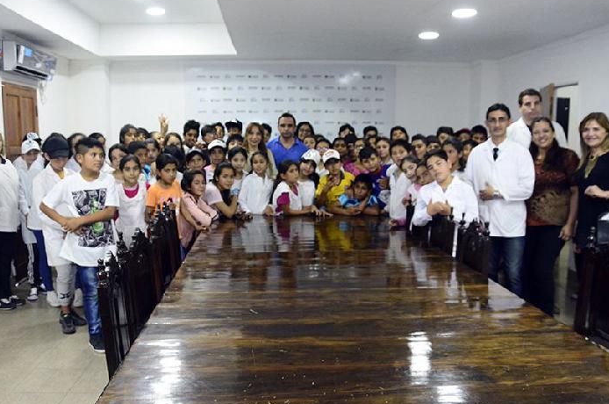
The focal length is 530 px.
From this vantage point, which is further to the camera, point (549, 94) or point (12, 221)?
point (549, 94)

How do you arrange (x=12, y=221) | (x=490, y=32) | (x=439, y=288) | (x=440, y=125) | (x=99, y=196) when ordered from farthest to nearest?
(x=440, y=125), (x=490, y=32), (x=12, y=221), (x=99, y=196), (x=439, y=288)

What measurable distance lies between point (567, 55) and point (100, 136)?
4.74m

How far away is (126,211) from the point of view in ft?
11.6

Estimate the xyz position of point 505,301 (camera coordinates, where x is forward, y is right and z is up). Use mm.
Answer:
(1867, 698, -347)

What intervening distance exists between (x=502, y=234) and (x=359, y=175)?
1249 mm

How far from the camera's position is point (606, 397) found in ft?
3.88

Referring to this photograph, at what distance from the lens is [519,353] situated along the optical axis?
1.42m

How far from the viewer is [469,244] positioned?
2.44 metres

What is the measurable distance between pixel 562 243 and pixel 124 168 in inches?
118

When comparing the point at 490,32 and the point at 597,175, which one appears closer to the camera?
the point at 597,175

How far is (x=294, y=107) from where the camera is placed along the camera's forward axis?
746cm

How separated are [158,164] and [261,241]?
113 centimetres

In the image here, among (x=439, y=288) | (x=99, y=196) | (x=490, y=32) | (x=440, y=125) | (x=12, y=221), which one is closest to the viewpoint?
(x=439, y=288)

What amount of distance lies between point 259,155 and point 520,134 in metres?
1.88

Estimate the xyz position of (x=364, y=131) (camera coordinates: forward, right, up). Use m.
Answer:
(6.89, 0.77, 0.91)

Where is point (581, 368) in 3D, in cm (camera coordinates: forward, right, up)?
(133, 69, -41)

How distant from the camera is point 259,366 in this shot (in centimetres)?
134

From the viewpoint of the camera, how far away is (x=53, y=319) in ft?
12.9

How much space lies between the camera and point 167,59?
23.5ft

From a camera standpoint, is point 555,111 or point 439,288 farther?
point 555,111

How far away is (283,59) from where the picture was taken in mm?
7137

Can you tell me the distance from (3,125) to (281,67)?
3.69 metres
